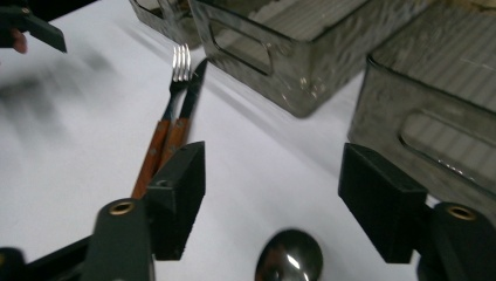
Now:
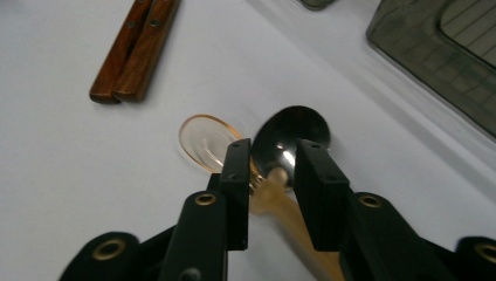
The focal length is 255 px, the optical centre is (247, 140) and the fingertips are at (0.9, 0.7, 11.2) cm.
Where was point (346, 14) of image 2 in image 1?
[329, 118]
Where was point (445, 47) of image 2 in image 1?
[405, 154]
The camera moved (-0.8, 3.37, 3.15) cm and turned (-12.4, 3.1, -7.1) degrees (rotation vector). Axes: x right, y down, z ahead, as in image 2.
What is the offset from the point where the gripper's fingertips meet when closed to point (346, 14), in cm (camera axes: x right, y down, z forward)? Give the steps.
Same point in image 1: (329, 118)
Lens distortion: small
With the camera's turn undone = (329, 118) rotated by (12.4, -3.1, 7.1) degrees = (322, 71)
Disparity in y = 71 - 14 = 57 px
Pixels from centre = 71 - 140 = -69 px
Depth = (focal length * move down - pixels from centre * move ahead) / disparity = (255 * 3.37 - (-69) * 3.15) / 57 = (859.35 - (-217.35)) / 57 = 1076.7 / 57 = 18.9 cm
Right of the camera = (x - centre x) * depth / focal length = (346 - 247) * 18.9 / 255 = 7.3 cm
Down from the camera = (y - centre y) * depth / focal length = (14 - 140) * 18.9 / 255 = -9.3 cm
From the fingertips = (right, down, depth) - fingertips = (7.3, -9.3, 18.9) - (0.9, 0.7, 11.2) = (6.4, -10.0, 7.7) cm
Between the fingers? no
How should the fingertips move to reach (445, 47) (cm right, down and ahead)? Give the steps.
Same point in image 1: (405, 154)
Lens distortion: small
With the camera's turn undone = (405, 154) rotated by (12.4, -3.1, 7.1) degrees = (388, 117)
Disparity in y = 117 - 47 = 70 px
Pixels from centre = 117 - 140 = -23 px
Depth = (focal length * move down - pixels from centre * move ahead) / disparity = (255 * 3.37 - (-23) * 3.15) / 70 = (859.35 - (-72.45)) / 70 = 931.8 / 70 = 13.3 cm
Right of the camera = (x - centre x) * depth / focal length = (445 - 247) * 13.3 / 255 = 10.3 cm
Down from the camera = (y - centre y) * depth / focal length = (47 - 140) * 13.3 / 255 = -4.9 cm
From the fingertips = (right, down, depth) - fingertips = (10.3, -4.9, 13.3) - (0.9, 0.7, 11.2) = (9.4, -5.6, 2.1) cm
Between the fingers? no
